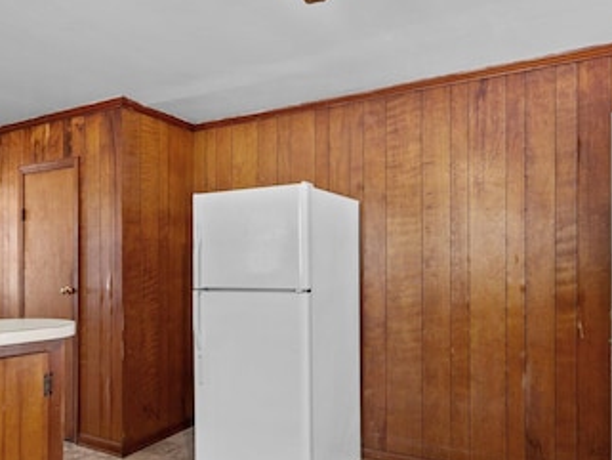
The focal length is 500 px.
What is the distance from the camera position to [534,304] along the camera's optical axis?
9.61ft

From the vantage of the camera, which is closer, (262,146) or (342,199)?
(342,199)

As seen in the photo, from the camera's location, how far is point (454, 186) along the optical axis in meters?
3.17

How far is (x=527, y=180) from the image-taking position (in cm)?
299

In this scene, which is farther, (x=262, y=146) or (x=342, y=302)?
(x=262, y=146)

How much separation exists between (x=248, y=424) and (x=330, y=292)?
886 millimetres

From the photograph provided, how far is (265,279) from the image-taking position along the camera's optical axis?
2.73 meters

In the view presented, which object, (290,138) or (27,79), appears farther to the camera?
(290,138)

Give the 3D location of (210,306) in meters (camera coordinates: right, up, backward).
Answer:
(-0.57, -0.46, -2.89)

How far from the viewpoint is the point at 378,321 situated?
3.33 m

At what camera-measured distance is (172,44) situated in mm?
2717

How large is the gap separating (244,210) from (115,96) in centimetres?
143

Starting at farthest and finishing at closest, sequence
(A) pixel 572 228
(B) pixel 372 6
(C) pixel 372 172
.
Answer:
(C) pixel 372 172, (A) pixel 572 228, (B) pixel 372 6

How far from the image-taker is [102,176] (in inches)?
139

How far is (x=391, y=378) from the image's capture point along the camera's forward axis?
3264mm

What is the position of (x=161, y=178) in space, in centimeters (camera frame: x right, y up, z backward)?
(-113, 39, -380)

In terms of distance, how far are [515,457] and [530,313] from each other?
0.84 m

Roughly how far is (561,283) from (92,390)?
3.16 metres

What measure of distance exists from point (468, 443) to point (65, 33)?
3234 millimetres

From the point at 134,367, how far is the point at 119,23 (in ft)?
7.32

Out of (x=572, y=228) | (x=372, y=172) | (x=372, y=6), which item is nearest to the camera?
(x=372, y=6)

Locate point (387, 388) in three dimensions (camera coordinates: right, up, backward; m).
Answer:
(0.53, -1.05, -3.27)

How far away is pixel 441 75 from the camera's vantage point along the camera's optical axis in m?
3.22
